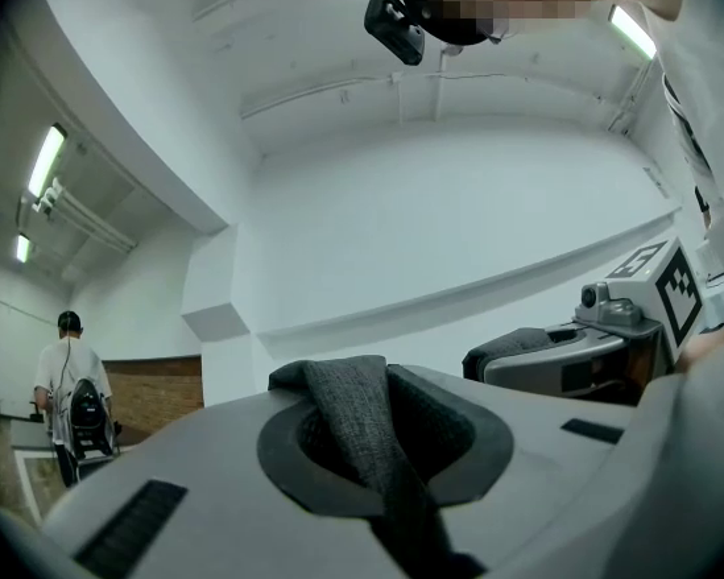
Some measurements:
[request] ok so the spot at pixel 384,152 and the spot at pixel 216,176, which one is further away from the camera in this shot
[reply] spot at pixel 384,152
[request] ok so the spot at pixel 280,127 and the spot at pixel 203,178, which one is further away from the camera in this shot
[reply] spot at pixel 280,127
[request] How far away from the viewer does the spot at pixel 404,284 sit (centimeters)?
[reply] 106.4
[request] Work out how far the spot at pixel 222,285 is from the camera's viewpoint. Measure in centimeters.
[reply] 104.1
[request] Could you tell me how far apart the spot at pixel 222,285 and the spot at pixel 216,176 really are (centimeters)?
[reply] 78.5
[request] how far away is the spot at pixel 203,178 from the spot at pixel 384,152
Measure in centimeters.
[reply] 137.2
